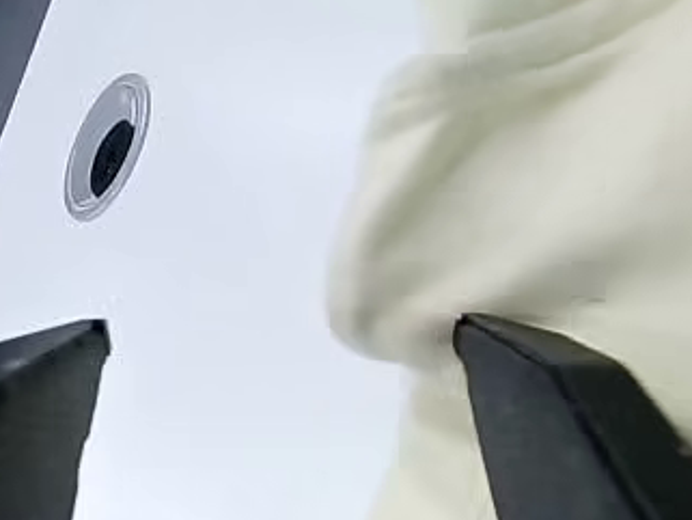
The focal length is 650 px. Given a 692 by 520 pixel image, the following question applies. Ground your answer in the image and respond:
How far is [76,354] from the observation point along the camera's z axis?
0.086m

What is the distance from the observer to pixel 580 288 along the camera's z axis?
103 mm

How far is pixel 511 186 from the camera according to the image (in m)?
0.112

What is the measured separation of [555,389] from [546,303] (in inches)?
1.45

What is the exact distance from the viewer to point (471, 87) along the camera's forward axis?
0.391 ft

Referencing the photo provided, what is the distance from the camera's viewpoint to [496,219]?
11.1cm

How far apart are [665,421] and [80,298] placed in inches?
9.76

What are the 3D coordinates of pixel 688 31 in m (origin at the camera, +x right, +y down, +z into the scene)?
(0.055, -0.037, 0.112)

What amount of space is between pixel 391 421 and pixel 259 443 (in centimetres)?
5.0

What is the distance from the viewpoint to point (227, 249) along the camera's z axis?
0.207 metres

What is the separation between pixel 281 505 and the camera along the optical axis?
15.5 centimetres

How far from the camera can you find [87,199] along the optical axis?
289 millimetres

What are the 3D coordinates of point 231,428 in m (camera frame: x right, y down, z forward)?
(-0.032, 0.047, 0.178)

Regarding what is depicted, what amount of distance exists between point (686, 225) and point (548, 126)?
2.8 cm

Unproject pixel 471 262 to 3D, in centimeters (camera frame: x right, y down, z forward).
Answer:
(2.1, 0.1, 11.1)

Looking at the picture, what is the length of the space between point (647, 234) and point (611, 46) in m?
0.036

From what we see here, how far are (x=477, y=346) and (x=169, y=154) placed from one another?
0.194 m

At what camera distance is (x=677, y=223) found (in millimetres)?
99
